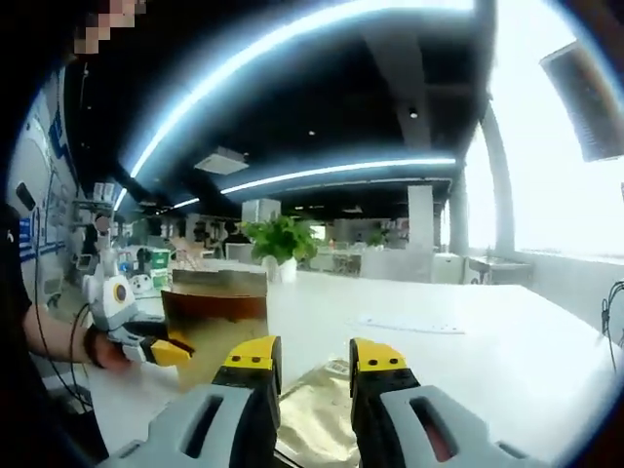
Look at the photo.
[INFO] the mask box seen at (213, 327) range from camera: 183 mm
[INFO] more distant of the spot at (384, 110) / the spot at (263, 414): the spot at (384, 110)
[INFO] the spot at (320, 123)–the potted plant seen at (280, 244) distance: 2806 mm
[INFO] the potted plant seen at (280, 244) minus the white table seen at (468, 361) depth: 653 mm
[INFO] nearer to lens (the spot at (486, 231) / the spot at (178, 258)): the spot at (178, 258)
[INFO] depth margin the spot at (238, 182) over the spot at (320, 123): 2024 mm
